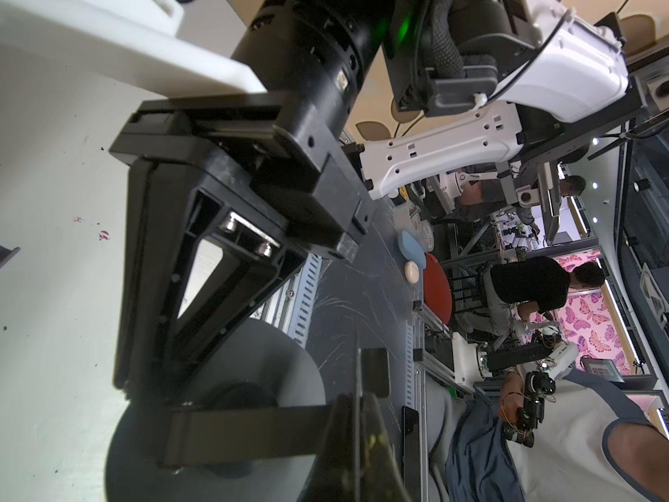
Do you think the point at 394,354 or the point at 357,473 is closer to the camera? -> The point at 357,473
Judge whether the point at 270,381 lies more than 20 centimetres away from the camera. Return a boolean. -> False
Of the two, the point at 519,33 and the point at 654,132, which one is farther back? -> The point at 654,132
Find the distance between the point at 183,282 and the camera. -> 11 centimetres
